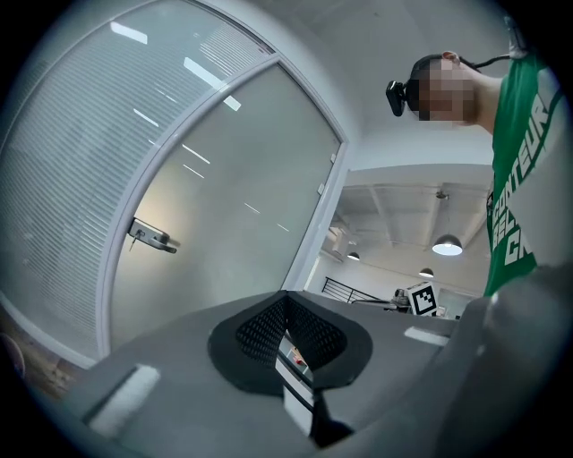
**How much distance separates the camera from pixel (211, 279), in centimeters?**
~57.5 centimeters

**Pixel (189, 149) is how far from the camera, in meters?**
~0.448 meters

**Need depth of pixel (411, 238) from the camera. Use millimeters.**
~3752 millimeters

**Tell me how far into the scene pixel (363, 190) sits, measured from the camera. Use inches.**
~120.2 inches

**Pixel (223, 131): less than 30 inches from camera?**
Yes

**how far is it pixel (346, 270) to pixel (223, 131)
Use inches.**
~254.1 inches

